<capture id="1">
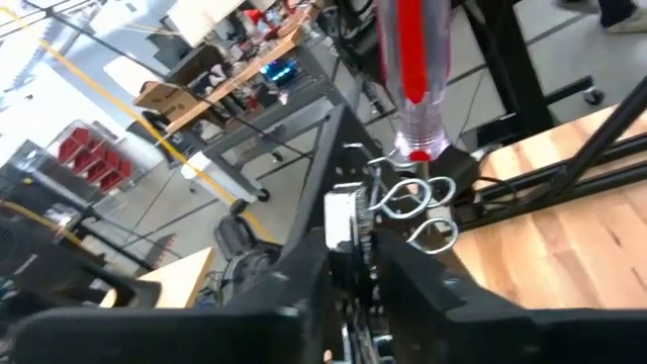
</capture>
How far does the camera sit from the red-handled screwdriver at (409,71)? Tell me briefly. 6.1 inches, roughly.
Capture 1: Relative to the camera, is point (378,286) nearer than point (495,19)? Yes
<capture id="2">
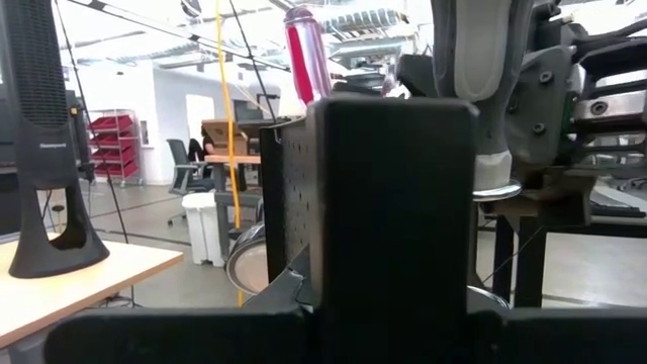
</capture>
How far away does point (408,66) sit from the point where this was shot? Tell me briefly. I'd estimate 9.4 inches.
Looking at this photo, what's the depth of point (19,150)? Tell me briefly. Around 27.9 inches.
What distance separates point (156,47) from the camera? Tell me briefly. Point (156,47) sits about 162.9 inches away.
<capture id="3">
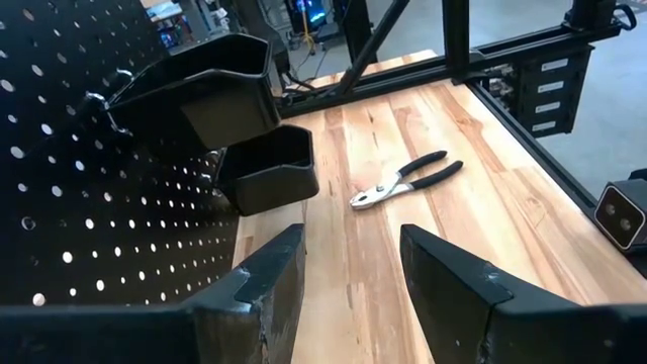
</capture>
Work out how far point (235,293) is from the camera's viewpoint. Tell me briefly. About 2.4 inches.
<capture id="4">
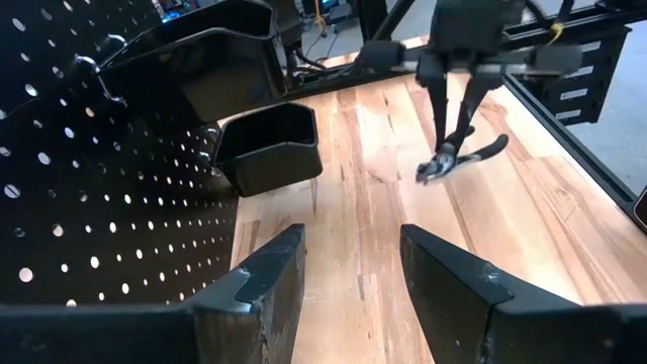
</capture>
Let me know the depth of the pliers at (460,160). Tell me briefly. Depth: 15.2 inches.
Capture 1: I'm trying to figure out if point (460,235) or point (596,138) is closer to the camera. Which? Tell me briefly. Point (596,138) is closer.
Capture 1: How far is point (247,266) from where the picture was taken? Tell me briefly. 17.1 inches or so.
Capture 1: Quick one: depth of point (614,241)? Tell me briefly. Somewhere near 18.0 inches.
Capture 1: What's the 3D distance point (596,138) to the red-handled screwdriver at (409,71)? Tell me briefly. About 18.7 inches apart.
